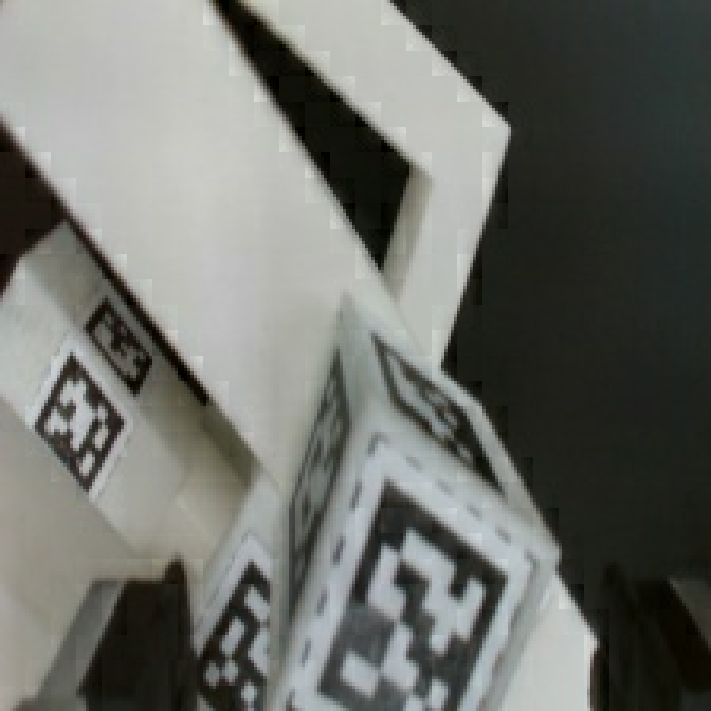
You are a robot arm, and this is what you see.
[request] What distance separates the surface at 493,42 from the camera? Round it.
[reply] I'd say 18 centimeters.
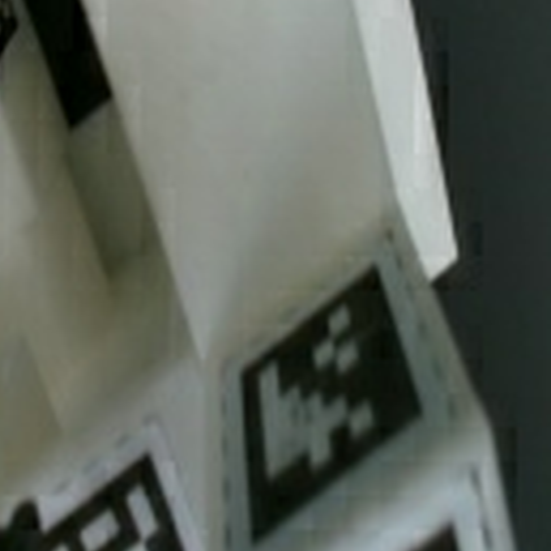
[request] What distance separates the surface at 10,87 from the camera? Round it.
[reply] I'd say 15 centimeters.
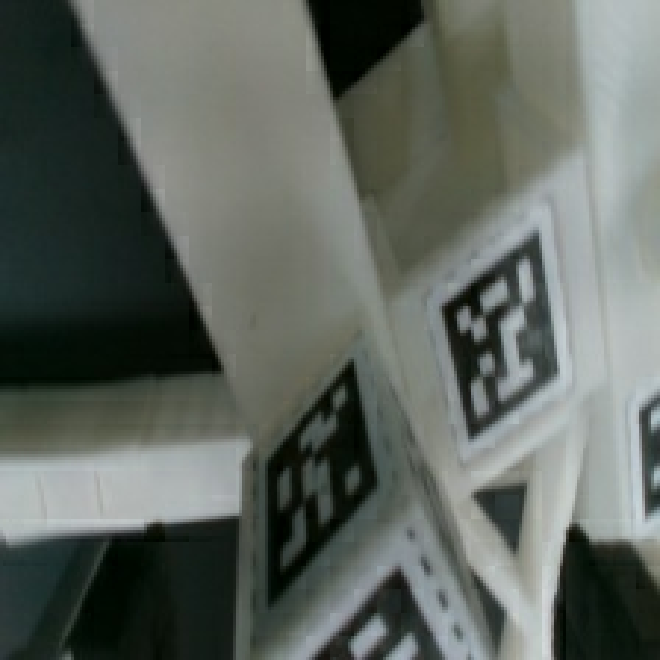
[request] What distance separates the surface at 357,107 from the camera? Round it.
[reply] I'd say 18 centimeters.
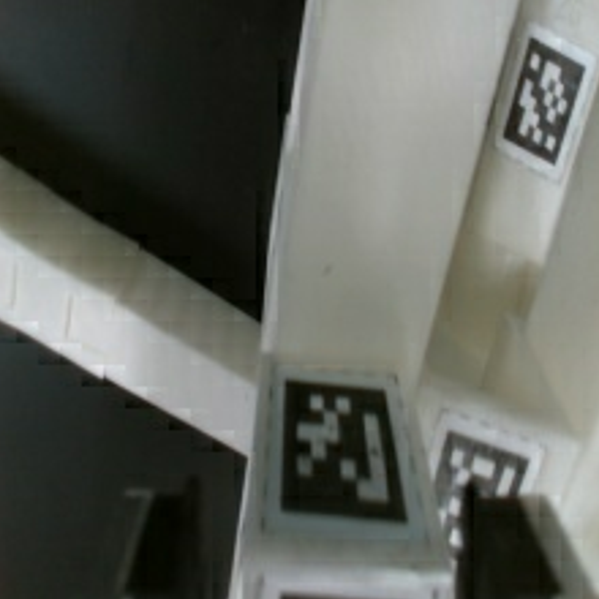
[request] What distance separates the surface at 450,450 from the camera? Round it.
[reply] I'd say 10 centimeters.
